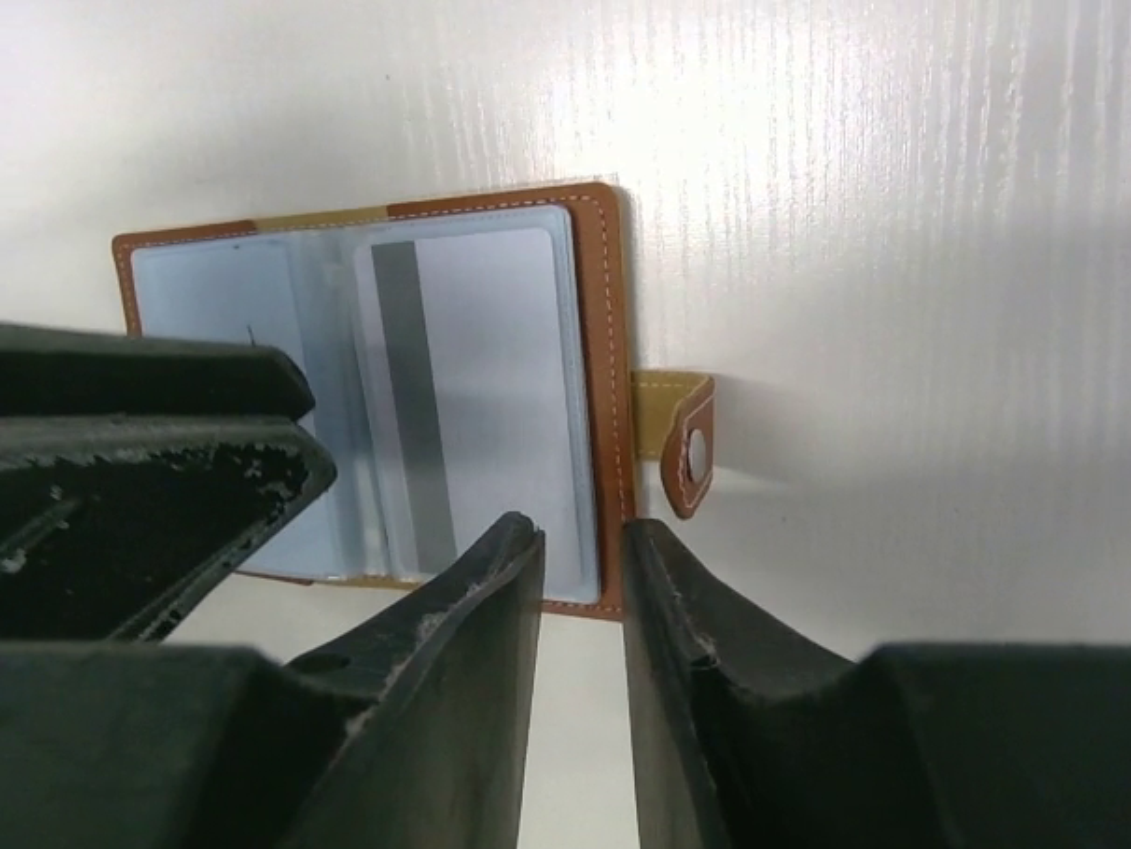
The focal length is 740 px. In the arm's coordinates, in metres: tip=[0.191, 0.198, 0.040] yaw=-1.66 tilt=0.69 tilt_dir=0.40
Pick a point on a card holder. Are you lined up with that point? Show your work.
Card holder: pixel (454, 327)
Spot straight below the gripper: (625, 490)
Error right in the image: about -0.044 m
Error up in the image: about 0.037 m
Image right, in the arm's axes = (cos(yaw), sin(yaw)) = (cos(-1.66), sin(-1.66)) = (-0.089, -0.996)
Image up, in the arm's axes = (-sin(yaw), cos(yaw)) = (0.996, -0.089)
Move = error right * image right + error up * image up = -0.044 * (-0.089, -0.996) + 0.037 * (0.996, -0.089) = (0.041, 0.041) m
Target = tip + move = (0.191, 0.198) + (0.041, 0.041) = (0.232, 0.239) m
Distance to move = sqrt(0.041^2 + 0.041^2) = 0.058 m
Lined up (within 0.02 m)? 0.058 >= 0.02, so no
